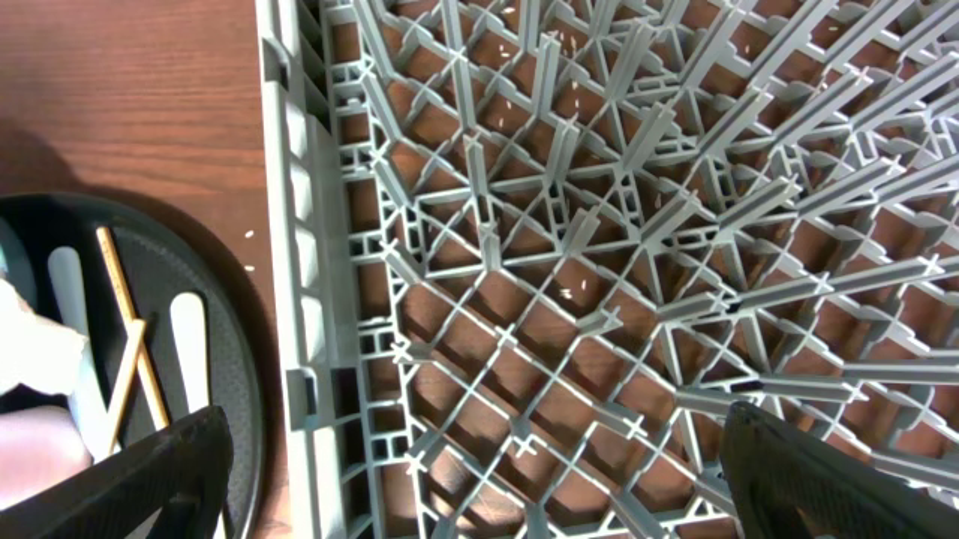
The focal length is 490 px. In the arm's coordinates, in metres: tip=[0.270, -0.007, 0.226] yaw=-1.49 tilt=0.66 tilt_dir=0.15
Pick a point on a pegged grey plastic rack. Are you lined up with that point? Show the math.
Pegged grey plastic rack: at (615, 234)
Spot straight below the gripper: (495, 401)
Offset right in the picture ≈ 0.082 m
Offset up in the picture ≈ 0.112 m
Picture right, in the arm's axes = (cos(yaw), sin(yaw)) = (cos(-1.49), sin(-1.49)) = (0.081, -0.997)
Picture up, in the arm's axes = (-sin(yaw), cos(yaw)) = (0.997, 0.081)
Move = offset right * picture right + offset up * picture up = 0.082 * (0.081, -0.997) + 0.112 * (0.997, 0.081) = (0.118, -0.073) m
New position = tip + move = (0.270, -0.007) + (0.118, -0.073) = (0.388, -0.080) m
Length of the move = sqrt(0.118^2 + (-0.073)^2) = 0.139 m
Lined up (within 0.02 m)? 0.139 >= 0.02, so no
